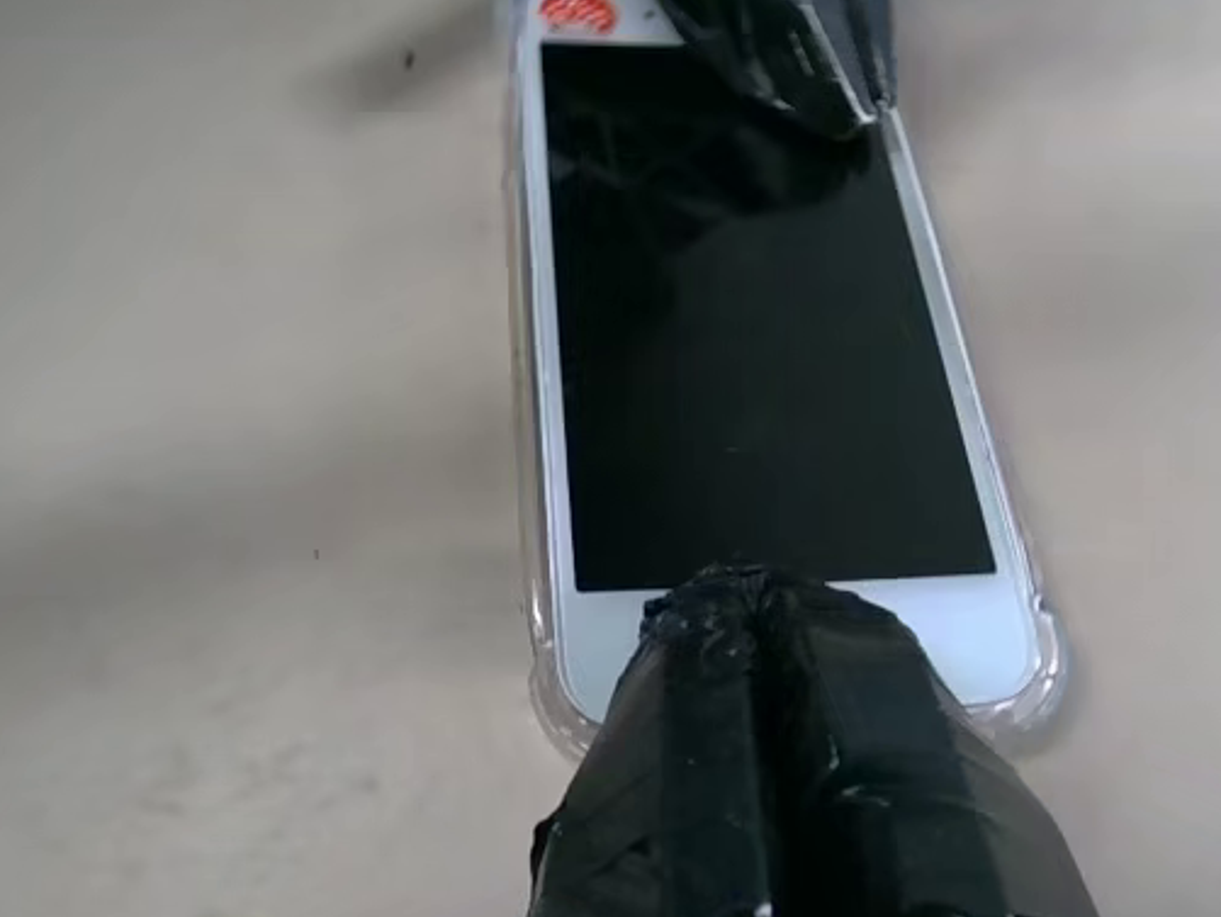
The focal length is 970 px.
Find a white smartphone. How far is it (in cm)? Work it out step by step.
Pixel: (752, 392)
Edges: (529, 357), (961, 337)
Span in pixels = √((961 - 529)² + (357 - 337)²) = 432 px
True span ≈ 5.8 cm
Depth = focal length × true span / span in pixels = 970 × 5.8 / 432 = 13.0 cm
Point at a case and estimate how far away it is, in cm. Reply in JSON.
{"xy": [1013, 723], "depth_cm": 10.9}
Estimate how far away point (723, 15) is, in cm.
14.3
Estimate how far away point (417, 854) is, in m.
0.104
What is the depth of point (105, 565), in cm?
11.7
